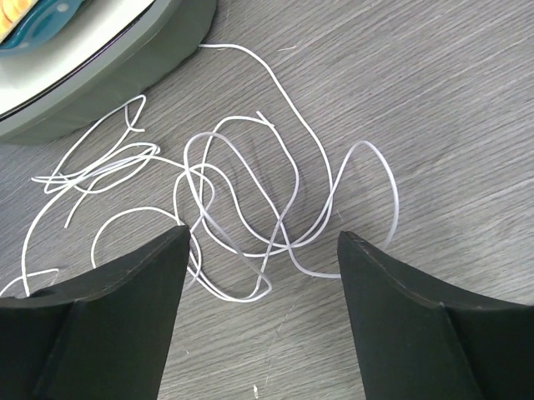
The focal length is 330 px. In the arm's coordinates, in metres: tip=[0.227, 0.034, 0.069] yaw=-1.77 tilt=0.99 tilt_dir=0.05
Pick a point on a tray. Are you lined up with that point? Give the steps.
Tray: pixel (150, 50)
Where the gripper would land if lowered vertically: (297, 234)
Error right in the picture ≈ -0.077 m
Error up in the picture ≈ 0.111 m
Picture right, in the arm's axes = (cos(yaw), sin(yaw)) = (cos(-1.77), sin(-1.77)) = (-0.198, -0.980)
Picture up, in the arm's axes = (-sin(yaw), cos(yaw)) = (0.980, -0.198)
Move = error right × picture right + error up × picture up = -0.077 × (-0.198, -0.980) + 0.111 × (0.980, -0.198) = (0.124, 0.053) m
New position = tip + move = (0.227, 0.034) + (0.124, 0.053) = (0.351, 0.087) m
Distance to move = √(0.124² + 0.053²) = 0.135 m
Lined up (within 0.02 m)? 0.135 ≥ 0.02, so no
